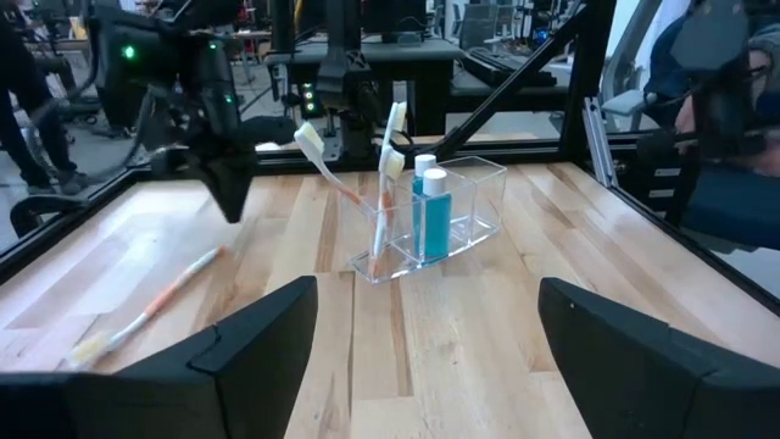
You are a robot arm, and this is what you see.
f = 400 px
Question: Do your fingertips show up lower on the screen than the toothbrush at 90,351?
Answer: no

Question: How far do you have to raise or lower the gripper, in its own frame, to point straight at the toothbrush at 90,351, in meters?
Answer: 0.148 m down

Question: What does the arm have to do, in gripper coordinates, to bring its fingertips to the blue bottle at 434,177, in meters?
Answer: 0.028 m to the right, 0.034 m down, 0.280 m forward

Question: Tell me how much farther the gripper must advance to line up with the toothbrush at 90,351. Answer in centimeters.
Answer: 16.1 cm

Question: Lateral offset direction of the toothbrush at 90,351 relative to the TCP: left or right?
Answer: left

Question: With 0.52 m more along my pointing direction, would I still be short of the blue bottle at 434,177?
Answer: no

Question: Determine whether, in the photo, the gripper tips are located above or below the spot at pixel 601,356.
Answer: above

